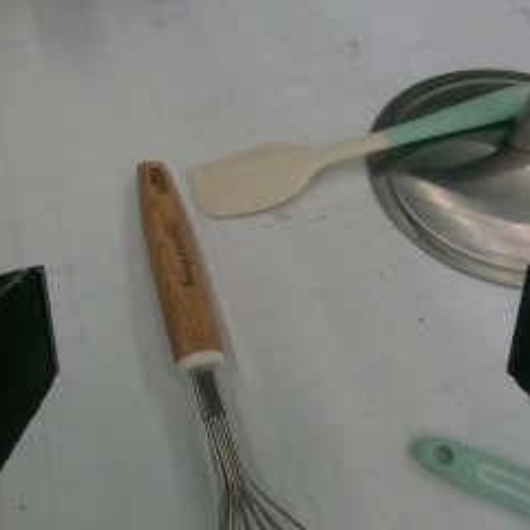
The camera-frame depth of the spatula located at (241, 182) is 25.8 centimetres.
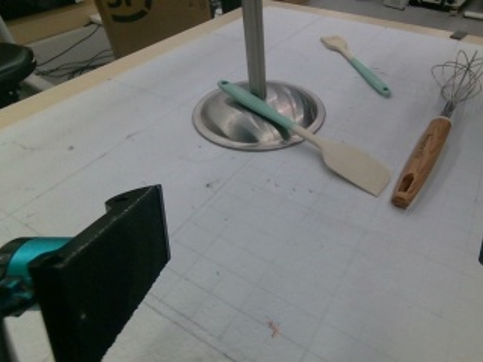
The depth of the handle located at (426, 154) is 29.0 centimetres.
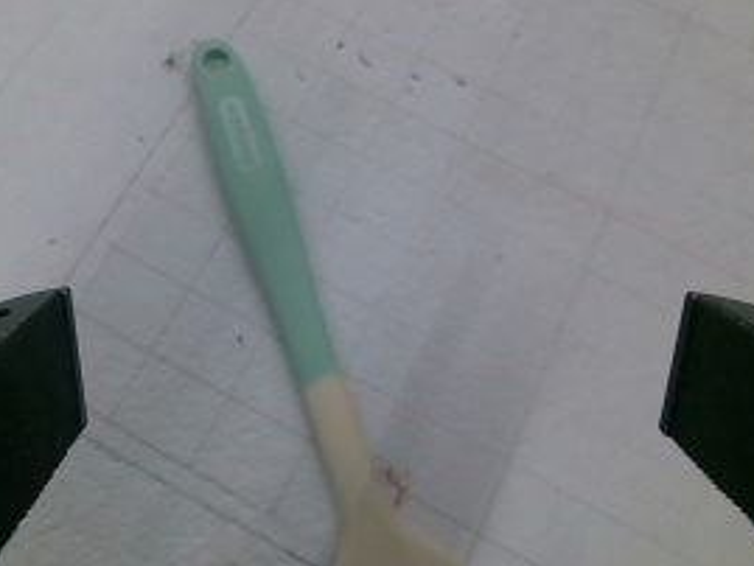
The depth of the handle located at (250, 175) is 17.4 centimetres.
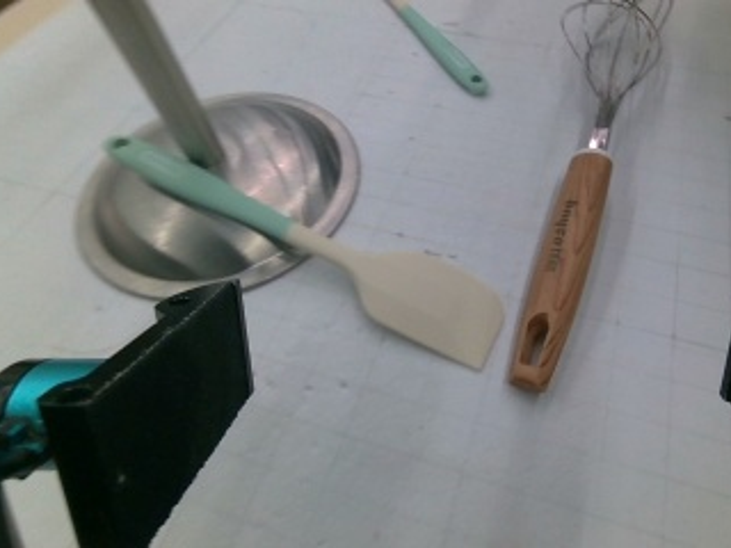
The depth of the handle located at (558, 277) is 20.7 centimetres.
